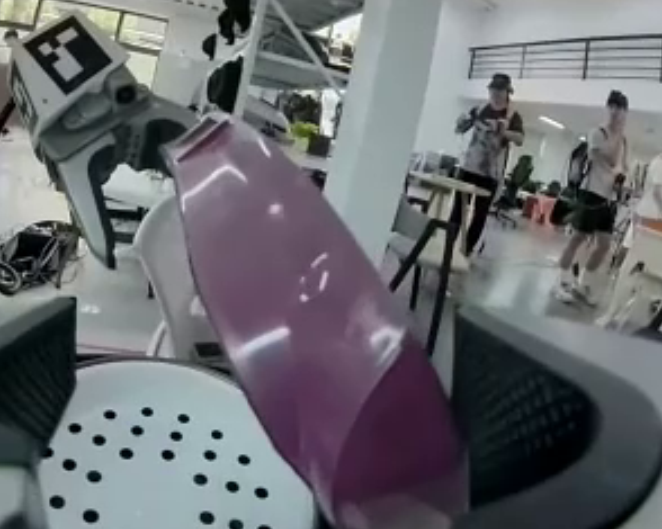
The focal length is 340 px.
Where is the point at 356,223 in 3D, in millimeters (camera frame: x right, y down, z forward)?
(103, -154, 1345)

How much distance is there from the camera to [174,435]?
0.984 ft

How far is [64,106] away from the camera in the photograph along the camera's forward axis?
16.6 centimetres

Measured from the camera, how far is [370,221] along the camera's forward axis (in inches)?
53.82

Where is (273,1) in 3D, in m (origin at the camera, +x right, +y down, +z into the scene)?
(-0.186, -0.986, 1.007)

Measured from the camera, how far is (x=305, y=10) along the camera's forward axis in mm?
1510

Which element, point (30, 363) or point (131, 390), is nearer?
point (30, 363)

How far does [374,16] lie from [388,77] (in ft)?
0.848

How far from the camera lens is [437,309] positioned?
157.1 cm

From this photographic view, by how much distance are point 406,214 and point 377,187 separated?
220 mm

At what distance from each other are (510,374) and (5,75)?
388mm

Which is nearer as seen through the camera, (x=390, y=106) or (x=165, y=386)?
(x=165, y=386)

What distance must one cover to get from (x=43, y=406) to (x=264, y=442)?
26.0 centimetres

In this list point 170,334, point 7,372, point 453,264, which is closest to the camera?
point 7,372

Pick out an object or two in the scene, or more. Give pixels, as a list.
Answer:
- lid (316, 298)

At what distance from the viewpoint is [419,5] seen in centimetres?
103.4

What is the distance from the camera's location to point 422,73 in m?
1.165

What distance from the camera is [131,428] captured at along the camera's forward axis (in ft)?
0.921
